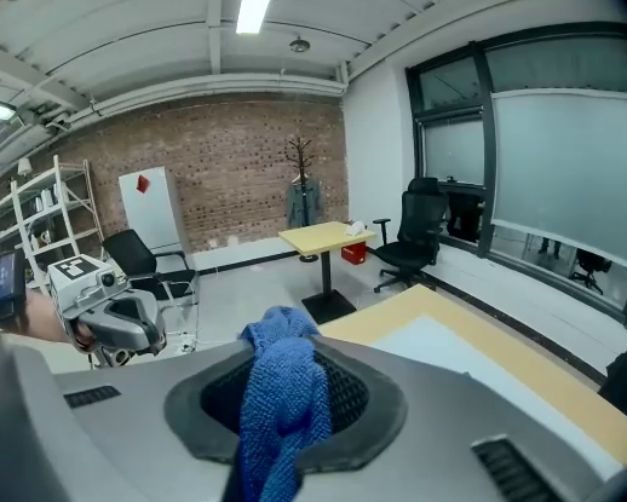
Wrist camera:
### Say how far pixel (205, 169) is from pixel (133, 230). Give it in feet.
About 4.1 ft.

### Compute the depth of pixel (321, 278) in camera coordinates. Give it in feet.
About 7.7 ft from the camera.

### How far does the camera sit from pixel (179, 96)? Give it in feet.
Its depth is about 5.0 ft.

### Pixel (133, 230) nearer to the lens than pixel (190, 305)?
yep

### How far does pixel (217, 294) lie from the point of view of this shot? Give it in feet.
Looks like 6.7 ft.

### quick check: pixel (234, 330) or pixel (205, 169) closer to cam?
Pixel (234, 330), I think.

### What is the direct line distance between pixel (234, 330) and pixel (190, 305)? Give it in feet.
Roughly 2.5 ft.

